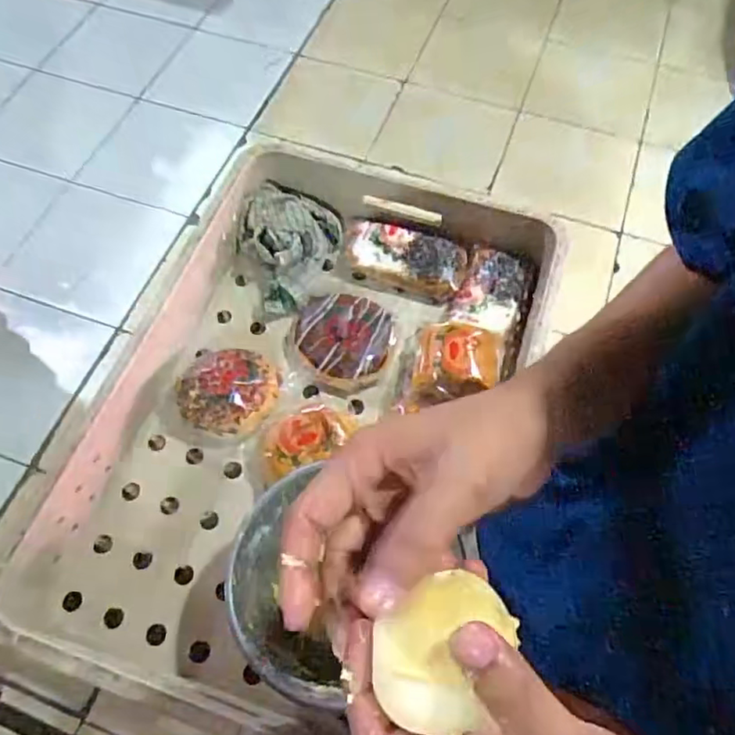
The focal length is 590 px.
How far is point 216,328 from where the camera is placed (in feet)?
2.421

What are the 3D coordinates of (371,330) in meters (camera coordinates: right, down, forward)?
(0.004, -0.043, 0.690)

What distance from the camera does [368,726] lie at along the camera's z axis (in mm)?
219

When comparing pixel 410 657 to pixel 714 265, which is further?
pixel 714 265

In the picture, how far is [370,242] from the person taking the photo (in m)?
0.745

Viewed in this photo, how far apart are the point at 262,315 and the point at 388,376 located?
0.175 m

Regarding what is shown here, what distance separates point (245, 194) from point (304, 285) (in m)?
0.147

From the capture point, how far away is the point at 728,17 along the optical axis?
1675mm

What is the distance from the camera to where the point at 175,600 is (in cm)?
58.4

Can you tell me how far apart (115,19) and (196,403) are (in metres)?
2.197

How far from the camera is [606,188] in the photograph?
6.700 feet

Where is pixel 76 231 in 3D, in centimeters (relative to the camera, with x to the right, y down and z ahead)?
(-84.7, -39.4, 171.3)

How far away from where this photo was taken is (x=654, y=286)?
1.120 feet

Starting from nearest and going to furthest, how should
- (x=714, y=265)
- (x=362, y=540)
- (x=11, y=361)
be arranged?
(x=362, y=540)
(x=714, y=265)
(x=11, y=361)

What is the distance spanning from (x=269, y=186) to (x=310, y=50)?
1511mm

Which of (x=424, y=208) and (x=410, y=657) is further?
(x=424, y=208)

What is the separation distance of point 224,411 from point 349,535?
387 mm

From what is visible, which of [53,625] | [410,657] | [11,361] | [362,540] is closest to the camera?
[410,657]

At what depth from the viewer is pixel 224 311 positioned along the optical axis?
746 mm

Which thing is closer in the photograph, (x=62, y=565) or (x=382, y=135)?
(x=62, y=565)

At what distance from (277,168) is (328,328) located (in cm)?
22.0

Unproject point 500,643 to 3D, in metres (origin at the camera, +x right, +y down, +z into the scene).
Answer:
(0.045, 0.094, 0.200)

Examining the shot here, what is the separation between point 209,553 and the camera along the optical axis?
604 mm
